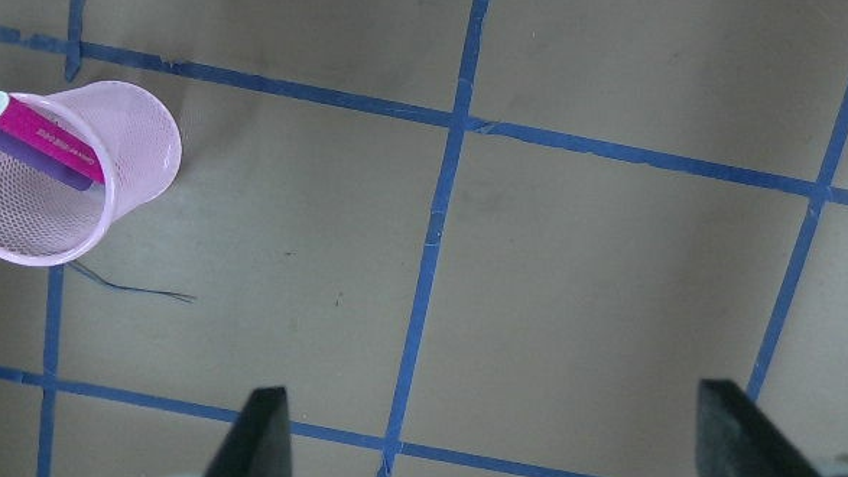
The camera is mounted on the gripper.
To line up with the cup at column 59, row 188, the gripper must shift left.
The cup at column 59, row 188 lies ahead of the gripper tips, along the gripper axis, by 25.3 cm.
